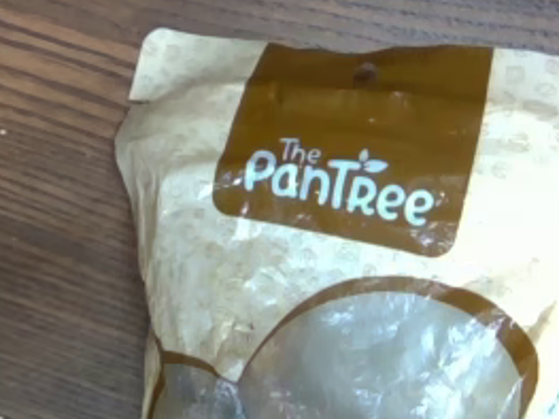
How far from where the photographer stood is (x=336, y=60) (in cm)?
23.0

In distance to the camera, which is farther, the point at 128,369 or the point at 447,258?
the point at 128,369

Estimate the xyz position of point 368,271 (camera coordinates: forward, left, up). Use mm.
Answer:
(203, -24, -18)

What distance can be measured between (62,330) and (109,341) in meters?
0.02

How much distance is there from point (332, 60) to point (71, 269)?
11.4 cm

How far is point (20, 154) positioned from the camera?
0.24 meters

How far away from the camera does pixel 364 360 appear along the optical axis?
19.6cm

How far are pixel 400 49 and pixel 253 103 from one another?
0.165ft

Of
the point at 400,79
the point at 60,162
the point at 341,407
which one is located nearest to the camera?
the point at 341,407

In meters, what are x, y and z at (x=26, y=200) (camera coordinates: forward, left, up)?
(0.238, 0.091, 0.003)

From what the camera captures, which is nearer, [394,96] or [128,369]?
[394,96]

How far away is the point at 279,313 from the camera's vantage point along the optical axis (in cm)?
20.1

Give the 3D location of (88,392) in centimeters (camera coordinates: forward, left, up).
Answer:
(24.2, 6.9, -6.7)

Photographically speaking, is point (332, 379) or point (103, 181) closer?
point (332, 379)

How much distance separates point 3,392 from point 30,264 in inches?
1.92

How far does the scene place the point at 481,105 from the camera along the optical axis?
20.5cm

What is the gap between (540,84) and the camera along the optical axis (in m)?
0.21

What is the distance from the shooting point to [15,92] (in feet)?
0.78

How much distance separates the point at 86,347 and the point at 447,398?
123 millimetres

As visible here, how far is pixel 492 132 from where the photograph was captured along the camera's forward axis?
0.662ft

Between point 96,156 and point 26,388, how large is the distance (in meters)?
0.09

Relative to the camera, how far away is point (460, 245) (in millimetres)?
200

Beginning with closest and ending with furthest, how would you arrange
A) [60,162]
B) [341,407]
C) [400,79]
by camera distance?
1. [341,407]
2. [400,79]
3. [60,162]
